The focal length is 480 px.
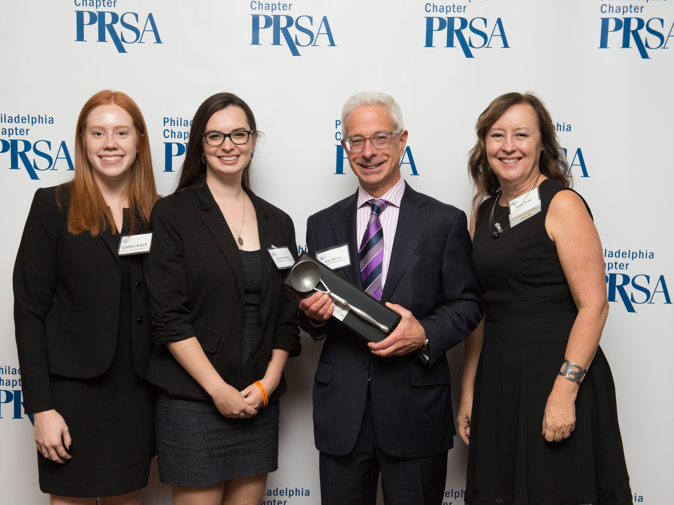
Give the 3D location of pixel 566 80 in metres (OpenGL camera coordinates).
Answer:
(1.08, 0.81, -2.27)

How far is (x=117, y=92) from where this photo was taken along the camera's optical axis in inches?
67.7

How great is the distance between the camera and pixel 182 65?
219 cm

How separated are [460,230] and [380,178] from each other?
0.34m

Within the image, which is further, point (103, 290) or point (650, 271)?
point (650, 271)

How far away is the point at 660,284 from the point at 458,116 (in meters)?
1.25

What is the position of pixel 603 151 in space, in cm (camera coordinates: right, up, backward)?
(126, 48, -228)

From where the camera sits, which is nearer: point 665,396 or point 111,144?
point 111,144

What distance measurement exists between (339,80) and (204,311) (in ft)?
4.23

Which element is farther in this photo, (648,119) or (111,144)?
(648,119)

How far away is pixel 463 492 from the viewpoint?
2.41 meters

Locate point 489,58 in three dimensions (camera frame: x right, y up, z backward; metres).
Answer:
(0.72, 0.92, -2.26)

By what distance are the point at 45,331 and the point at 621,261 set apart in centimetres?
247

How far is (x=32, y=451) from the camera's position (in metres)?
2.21

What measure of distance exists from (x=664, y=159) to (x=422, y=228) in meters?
1.43

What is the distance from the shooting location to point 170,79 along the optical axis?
7.20 ft

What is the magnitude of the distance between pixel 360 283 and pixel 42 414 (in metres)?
1.14

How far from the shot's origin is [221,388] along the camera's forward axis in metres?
1.52

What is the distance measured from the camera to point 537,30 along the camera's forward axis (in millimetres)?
2251

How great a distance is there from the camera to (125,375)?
5.34ft

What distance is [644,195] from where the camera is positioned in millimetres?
2278
